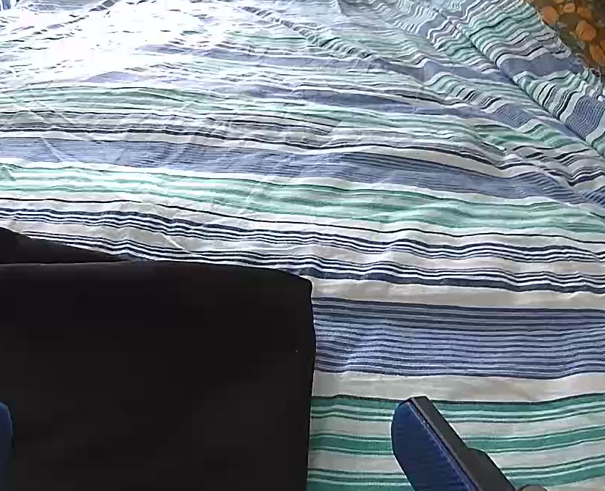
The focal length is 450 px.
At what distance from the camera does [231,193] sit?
12.81 inches

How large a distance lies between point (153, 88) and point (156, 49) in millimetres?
233

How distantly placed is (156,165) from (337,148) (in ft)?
0.537

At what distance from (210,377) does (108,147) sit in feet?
0.960

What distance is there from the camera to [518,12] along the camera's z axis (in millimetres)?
753

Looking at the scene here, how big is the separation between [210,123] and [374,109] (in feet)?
0.654

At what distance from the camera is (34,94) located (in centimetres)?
47.9

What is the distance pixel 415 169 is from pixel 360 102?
180mm

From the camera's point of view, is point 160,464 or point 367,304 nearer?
point 160,464

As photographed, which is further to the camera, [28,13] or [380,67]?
[28,13]

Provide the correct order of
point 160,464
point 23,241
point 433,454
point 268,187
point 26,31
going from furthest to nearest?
point 26,31
point 268,187
point 23,241
point 160,464
point 433,454

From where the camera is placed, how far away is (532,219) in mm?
329

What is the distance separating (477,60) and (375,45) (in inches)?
7.68

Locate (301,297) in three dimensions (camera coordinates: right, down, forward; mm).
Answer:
(0, 24, 213)

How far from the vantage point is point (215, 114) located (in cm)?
45.7

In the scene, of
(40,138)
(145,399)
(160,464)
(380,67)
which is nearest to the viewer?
(160,464)

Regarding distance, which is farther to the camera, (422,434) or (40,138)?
(40,138)

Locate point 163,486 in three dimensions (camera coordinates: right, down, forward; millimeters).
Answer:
(-47, 88, 142)

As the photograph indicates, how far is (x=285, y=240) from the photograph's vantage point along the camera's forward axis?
0.280 meters

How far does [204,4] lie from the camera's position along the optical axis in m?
1.114

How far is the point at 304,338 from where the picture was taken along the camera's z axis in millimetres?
203

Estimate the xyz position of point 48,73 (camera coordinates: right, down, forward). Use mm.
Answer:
(-366, -268, 564)

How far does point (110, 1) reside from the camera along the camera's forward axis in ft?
3.978
